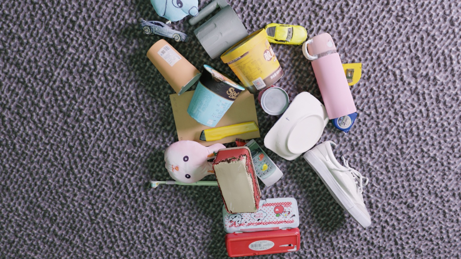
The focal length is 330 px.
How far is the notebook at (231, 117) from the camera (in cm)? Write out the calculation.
Edges: (173, 118), (257, 118)
True size ≈ 21.4 cm
Size in pixels = 257 - 173 = 84 px
Distance = focal length * true size / size in pixels = 330 * 21.4 / 84 = 84.1 cm
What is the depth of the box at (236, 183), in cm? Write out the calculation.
Edges: (228, 148), (245, 212)
True size ≈ 16.4 cm
Size in pixels = sqrt((245 - 228)^2 + (212 - 148)^2) = 66 px
Distance = focal length * true size / size in pixels = 330 * 16.4 / 66 = 82.0 cm
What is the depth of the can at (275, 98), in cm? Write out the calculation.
Edges: (258, 100), (289, 100)
True size ≈ 7.5 cm
Size in pixels = 289 - 258 = 31 px
Distance = focal length * true size / size in pixels = 330 * 7.5 / 31 = 79.8 cm
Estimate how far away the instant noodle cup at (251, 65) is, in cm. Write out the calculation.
Edges: (240, 40), (270, 86)
True size ≈ 12.7 cm
Size in pixels = sqrt((270 - 240)^2 + (86 - 40)^2) = 55 px
Distance = focal length * true size / size in pixels = 330 * 12.7 / 55 = 76.2 cm
